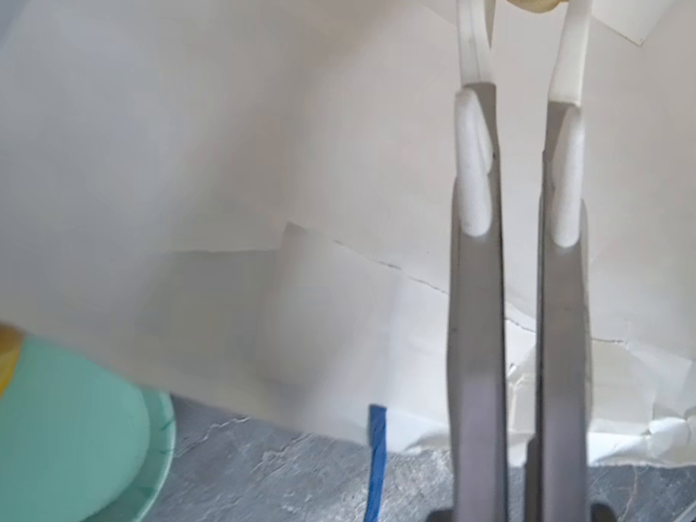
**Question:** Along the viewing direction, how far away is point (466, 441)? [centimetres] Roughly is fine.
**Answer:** 8 cm

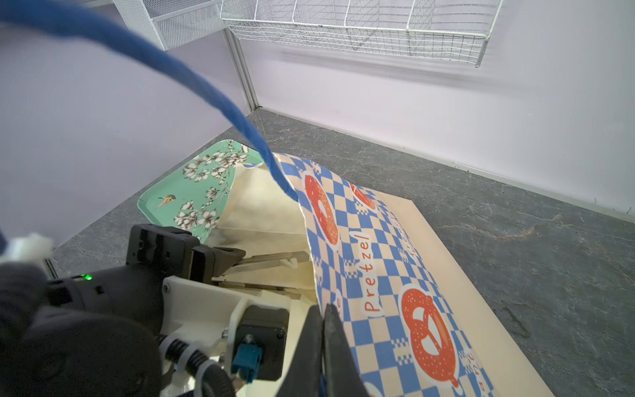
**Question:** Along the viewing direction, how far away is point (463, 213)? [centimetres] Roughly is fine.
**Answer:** 47 cm

